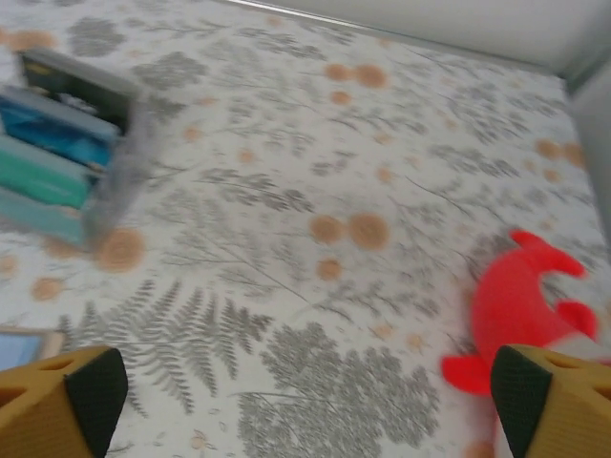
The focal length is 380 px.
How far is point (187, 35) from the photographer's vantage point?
0.42m

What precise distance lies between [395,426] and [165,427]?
0.550ft

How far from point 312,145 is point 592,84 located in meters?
0.42

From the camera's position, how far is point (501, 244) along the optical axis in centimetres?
37.0

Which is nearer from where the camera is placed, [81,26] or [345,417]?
[345,417]

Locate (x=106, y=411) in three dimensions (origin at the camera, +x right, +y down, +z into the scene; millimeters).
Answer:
(-47, 43, 87)

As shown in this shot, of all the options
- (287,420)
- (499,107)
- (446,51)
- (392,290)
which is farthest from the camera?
(446,51)

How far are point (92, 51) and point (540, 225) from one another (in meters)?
0.50

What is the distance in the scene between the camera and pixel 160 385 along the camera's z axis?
269 mm

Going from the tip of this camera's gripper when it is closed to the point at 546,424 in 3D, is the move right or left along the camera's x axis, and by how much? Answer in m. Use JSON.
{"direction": "right", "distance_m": 0.047}

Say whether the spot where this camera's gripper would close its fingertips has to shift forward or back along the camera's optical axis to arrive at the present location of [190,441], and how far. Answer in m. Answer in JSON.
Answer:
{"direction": "forward", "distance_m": 0.164}

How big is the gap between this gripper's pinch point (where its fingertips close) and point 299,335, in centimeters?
21.3

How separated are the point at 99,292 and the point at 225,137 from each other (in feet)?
0.59

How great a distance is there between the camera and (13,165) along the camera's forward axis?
272mm

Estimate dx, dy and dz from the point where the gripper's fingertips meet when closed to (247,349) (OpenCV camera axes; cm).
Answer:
(-4.6, 6.0, 19.6)

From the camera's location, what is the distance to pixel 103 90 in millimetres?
279

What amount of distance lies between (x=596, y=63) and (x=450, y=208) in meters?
0.34

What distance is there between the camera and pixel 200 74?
400 mm

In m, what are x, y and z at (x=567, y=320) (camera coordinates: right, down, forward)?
(0.206, 0.073, 0.294)

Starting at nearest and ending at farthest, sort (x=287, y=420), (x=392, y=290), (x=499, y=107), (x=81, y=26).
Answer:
(x=287, y=420), (x=392, y=290), (x=81, y=26), (x=499, y=107)

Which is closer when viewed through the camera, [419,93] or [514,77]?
[419,93]

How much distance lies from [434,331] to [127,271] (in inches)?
10.23

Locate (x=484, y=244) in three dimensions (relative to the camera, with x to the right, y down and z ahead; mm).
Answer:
(174, 16, 367)

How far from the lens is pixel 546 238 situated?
384 millimetres

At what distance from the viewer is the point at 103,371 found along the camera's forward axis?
3.37 inches

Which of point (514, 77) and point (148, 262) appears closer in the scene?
point (148, 262)

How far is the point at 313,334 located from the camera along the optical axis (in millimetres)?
303
